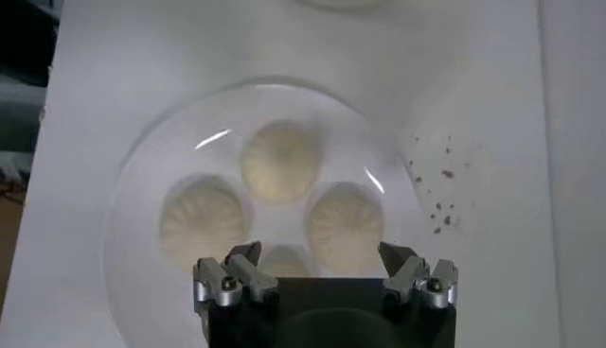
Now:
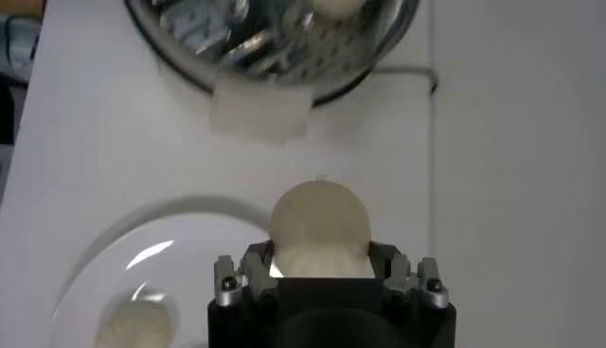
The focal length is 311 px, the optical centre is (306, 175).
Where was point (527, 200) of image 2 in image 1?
out of view
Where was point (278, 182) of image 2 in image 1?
[363, 64]
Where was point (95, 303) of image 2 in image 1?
[155, 188]
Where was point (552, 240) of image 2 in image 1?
out of view
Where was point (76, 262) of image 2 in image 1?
[132, 144]
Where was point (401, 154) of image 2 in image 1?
[507, 39]
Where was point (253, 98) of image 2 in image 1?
out of view
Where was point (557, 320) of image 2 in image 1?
out of view
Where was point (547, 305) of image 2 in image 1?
out of view
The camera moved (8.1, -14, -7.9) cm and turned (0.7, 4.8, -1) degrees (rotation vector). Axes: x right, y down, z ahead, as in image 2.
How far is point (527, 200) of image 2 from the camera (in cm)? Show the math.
Match in image 1: out of view, so can't triangulate
Estimated depth ≈ 57.6 cm
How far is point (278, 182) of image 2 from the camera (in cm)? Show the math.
Match in image 1: (363, 64)
Lens distortion: small
Without the rotation = (363, 64) rotated by (-0.7, -4.8, 1) degrees = (338, 70)
Shift in y = 70 − 182 = -112 px
Pixels from centre = 70 − 175 = -105 px
Depth = (focal length × move down − pixels from centre × move ahead) ÷ shift = (311 × (-14) − (-105) × (-7.9)) ÷ (-112) = (-4354 − 829.5) ÷ (-112) = -5183.5 ÷ (-112) = 46.3 cm
